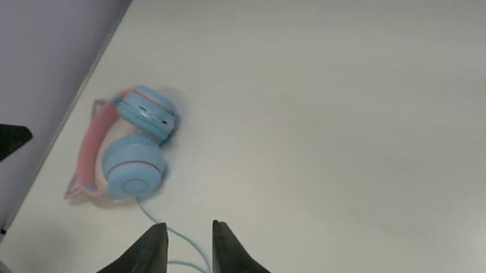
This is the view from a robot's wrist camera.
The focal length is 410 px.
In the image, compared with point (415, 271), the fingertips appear higher.
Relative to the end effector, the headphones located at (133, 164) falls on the left.
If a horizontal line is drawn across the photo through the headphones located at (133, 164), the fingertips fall below it.
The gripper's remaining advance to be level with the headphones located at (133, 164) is 26 cm.
